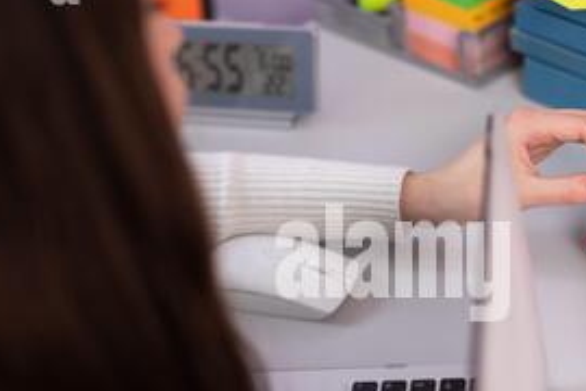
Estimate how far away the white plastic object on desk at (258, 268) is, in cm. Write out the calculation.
Opposite edges: (220, 282), (345, 298)
Real size ~ 9.7 cm
Size in the image = sqrt((345 - 220)**2 + (298 - 282)**2) = 126 px
Focal length ~ 1290 px
Depth = focal length * real size / size in the image = 1290 * 9.7 / 126 = 99.3 cm
